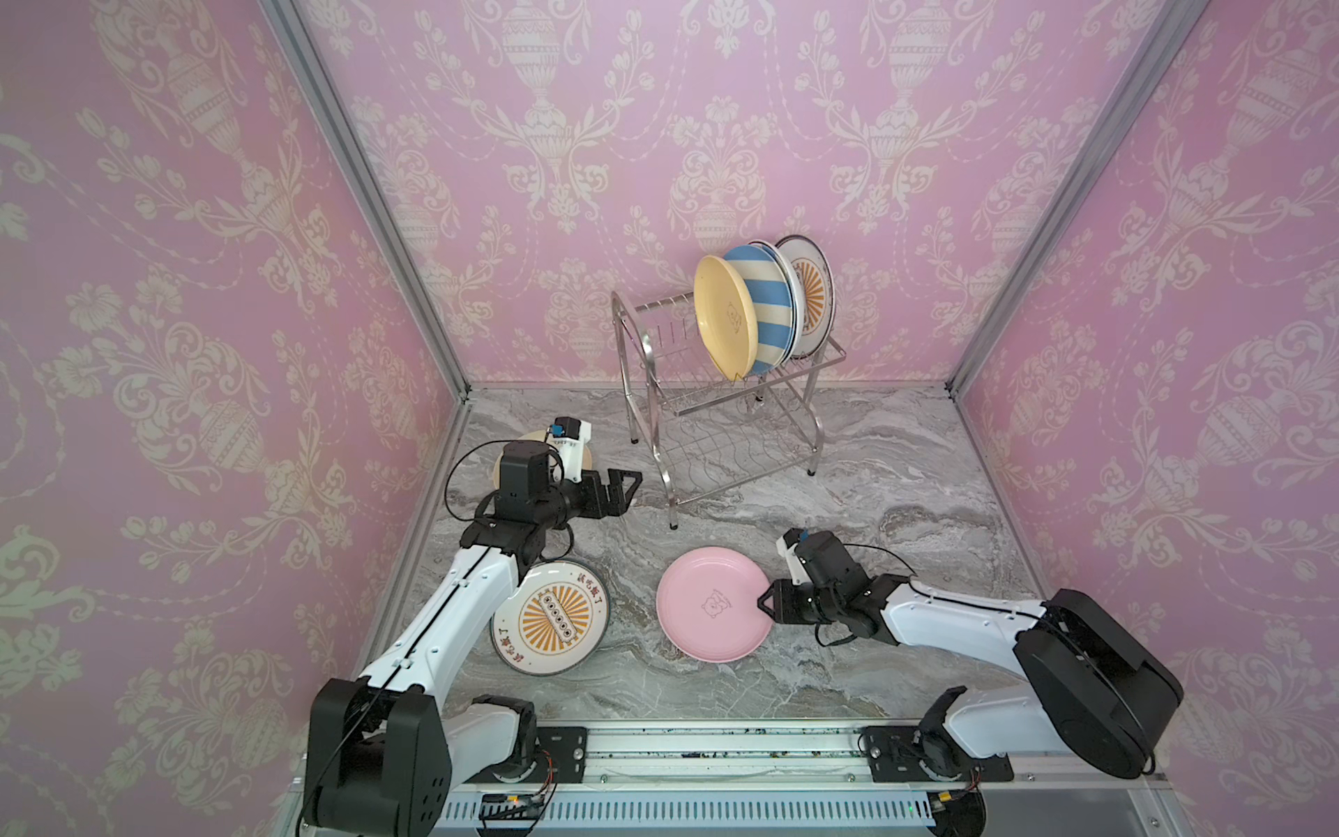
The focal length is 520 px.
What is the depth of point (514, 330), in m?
1.16
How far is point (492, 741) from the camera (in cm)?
60.2
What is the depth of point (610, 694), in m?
0.81
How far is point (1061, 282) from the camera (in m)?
0.94
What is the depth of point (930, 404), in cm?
120.7
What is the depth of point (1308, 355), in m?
0.57
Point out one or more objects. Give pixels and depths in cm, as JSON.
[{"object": "blue white striped plate", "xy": [775, 312], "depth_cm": 79.0}, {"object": "yellow plate", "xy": [726, 324], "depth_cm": 86.0}, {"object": "small circuit board", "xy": [494, 805], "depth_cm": 74.5}, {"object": "chrome two-tier dish rack", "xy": [707, 434], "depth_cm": 107.6}]
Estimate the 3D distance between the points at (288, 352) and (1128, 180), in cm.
128.3
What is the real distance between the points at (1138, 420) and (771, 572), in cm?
61.5
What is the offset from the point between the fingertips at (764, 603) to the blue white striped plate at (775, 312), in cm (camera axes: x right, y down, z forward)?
0.1, -47.7, -9.9
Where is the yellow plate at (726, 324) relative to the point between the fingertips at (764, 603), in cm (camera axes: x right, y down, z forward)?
-6.8, -47.3, -2.9
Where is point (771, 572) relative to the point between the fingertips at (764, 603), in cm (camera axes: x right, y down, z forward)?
2.1, -3.8, 5.3
